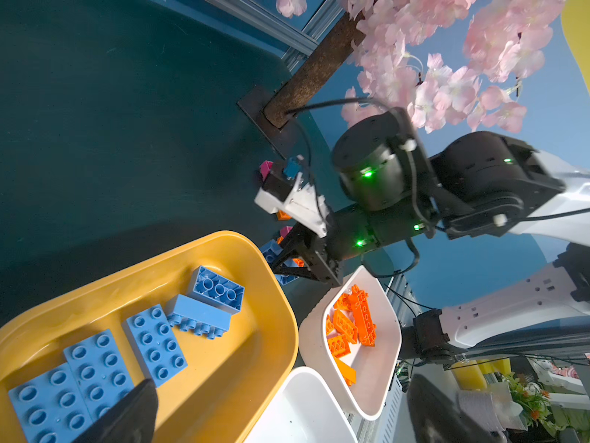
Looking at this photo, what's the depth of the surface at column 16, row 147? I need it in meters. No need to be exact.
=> 0.22 m.
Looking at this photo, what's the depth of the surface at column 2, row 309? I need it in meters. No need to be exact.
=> 0.17 m.
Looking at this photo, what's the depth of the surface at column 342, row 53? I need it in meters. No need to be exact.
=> 0.47 m.
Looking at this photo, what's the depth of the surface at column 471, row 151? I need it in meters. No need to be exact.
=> 0.24 m.
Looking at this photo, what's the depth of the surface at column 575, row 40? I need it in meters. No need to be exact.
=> 0.55 m.
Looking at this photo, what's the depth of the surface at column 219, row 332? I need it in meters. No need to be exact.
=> 0.26 m.
